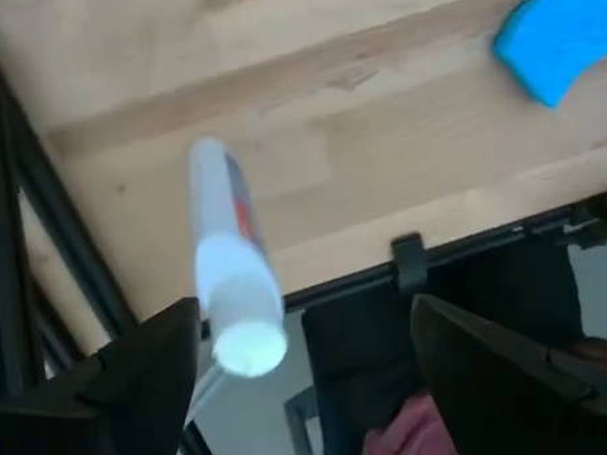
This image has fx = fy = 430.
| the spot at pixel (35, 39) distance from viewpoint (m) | 0.252 |
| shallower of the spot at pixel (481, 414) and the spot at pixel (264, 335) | spot at pixel (481, 414) |
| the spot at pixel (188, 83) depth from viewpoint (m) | 0.282 |
